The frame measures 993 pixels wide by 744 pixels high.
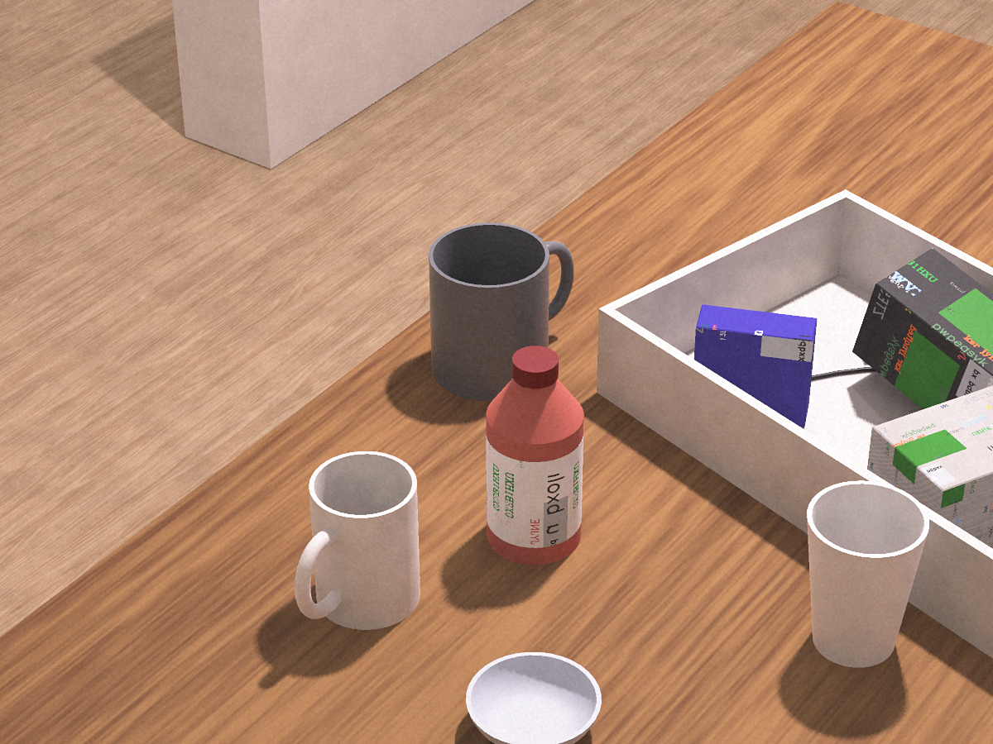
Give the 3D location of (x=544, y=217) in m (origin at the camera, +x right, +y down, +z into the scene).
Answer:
(0.068, -0.221, 3.193)

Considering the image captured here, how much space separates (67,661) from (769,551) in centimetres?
47.1

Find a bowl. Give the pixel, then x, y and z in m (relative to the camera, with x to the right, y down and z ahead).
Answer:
(533, 699), at (0.023, 0.204, 1.399)

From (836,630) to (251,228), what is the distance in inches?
74.11

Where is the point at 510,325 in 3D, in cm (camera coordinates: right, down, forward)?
(1.0, -3.4, 162.6)

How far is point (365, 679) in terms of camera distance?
4.657 ft

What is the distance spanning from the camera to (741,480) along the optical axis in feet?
5.154

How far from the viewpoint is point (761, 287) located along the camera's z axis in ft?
5.689

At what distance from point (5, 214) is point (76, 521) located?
72.1 centimetres

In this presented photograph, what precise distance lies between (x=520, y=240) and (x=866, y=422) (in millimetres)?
288

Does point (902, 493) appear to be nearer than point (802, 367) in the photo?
Yes

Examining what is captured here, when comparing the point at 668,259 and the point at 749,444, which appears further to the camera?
the point at 668,259

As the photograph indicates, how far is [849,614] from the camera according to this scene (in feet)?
4.581

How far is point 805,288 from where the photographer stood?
1774 millimetres

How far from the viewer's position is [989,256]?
1821 mm

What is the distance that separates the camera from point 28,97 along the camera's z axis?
348.8 centimetres

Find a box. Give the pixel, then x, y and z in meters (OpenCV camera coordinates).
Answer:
[760, 355], at (0.188, -0.012, 1.594)

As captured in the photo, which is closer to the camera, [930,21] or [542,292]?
[542,292]

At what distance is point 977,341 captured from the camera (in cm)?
157.8
